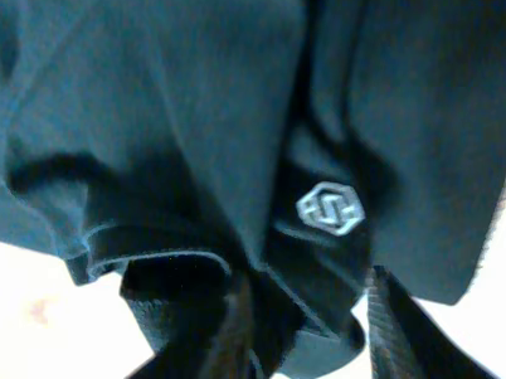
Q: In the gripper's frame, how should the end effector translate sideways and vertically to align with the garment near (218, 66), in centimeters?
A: It's 3.1 centimeters to the left and 3.9 centimeters up.
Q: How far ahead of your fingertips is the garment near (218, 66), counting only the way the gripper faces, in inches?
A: Around 2.8 inches forward.
